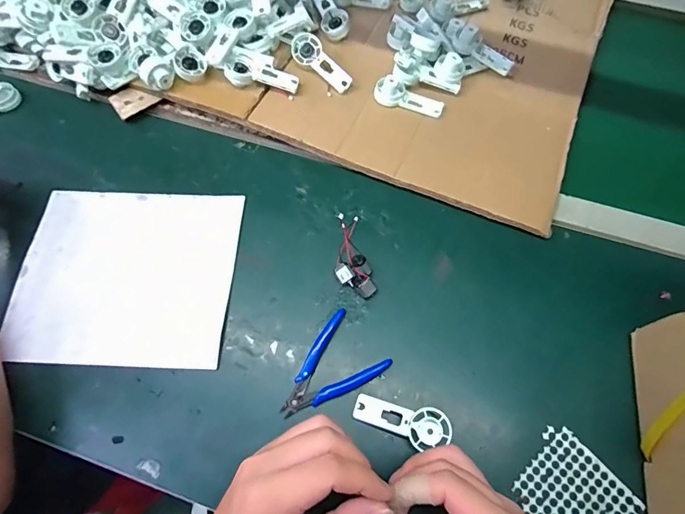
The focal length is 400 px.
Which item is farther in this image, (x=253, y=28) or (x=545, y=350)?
(x=253, y=28)

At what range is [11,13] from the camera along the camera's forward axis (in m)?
0.56

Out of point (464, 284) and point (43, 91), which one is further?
point (43, 91)

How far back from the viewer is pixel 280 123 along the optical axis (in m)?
0.52

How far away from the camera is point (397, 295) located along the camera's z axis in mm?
459

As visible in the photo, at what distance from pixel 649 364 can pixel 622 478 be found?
0.11m

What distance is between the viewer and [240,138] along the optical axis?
1.784 ft

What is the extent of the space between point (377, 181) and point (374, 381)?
0.789 feet

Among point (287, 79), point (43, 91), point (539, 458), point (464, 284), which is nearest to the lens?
point (539, 458)

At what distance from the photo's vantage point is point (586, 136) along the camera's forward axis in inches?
20.80

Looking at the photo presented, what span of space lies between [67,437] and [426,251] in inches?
16.74

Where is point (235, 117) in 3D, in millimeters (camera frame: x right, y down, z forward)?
(-137, -180, 525)

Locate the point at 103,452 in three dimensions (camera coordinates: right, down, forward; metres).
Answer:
(-0.236, 0.192, 0.407)

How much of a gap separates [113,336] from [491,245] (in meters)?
0.44

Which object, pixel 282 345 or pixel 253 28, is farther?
pixel 253 28

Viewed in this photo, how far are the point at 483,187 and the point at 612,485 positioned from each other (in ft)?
1.09

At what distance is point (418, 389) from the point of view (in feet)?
1.37

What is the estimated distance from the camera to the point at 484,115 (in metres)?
0.53

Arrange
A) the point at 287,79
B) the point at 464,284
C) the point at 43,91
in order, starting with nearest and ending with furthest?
1. the point at 464,284
2. the point at 287,79
3. the point at 43,91

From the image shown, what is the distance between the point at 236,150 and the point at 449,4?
38.3 centimetres

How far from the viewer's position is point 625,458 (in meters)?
0.39

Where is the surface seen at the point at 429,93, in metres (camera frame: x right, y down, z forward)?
(0.119, -0.224, 0.551)

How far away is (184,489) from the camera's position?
15.48 inches
